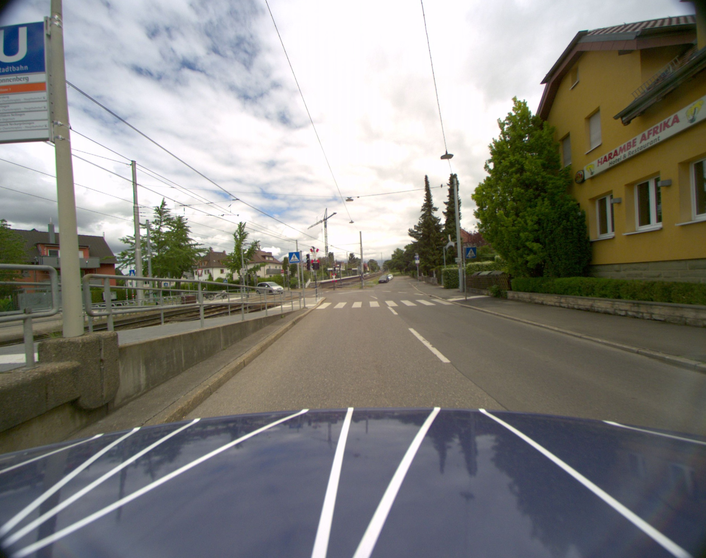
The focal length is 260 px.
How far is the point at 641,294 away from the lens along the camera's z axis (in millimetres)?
7283

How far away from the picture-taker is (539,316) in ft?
29.5

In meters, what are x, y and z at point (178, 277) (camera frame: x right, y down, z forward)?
(-26.99, -0.17, 39.26)

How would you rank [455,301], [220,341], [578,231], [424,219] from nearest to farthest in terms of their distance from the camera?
[220,341], [578,231], [455,301], [424,219]

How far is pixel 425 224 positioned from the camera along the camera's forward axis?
37549 millimetres

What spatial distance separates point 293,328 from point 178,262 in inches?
1286

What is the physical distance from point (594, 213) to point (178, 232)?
139 feet

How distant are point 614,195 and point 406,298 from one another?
12.3 meters

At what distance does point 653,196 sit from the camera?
304 inches

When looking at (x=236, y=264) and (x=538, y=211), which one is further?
(x=236, y=264)

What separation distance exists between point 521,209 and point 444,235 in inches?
1006

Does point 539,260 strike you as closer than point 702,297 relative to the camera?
No

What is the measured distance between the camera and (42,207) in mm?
2401

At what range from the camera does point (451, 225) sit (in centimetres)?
3536

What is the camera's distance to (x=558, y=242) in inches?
394

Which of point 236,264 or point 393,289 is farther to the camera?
point 236,264

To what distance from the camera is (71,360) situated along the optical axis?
237 cm

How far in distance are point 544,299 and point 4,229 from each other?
38844 mm

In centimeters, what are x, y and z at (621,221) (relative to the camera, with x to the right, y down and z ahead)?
(888, -191, 855)

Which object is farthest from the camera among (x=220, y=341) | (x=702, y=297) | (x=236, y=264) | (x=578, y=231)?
(x=236, y=264)

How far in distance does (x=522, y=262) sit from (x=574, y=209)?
268 cm

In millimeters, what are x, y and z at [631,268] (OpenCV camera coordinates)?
(9004, -339, 8362)

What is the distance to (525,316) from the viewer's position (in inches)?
361
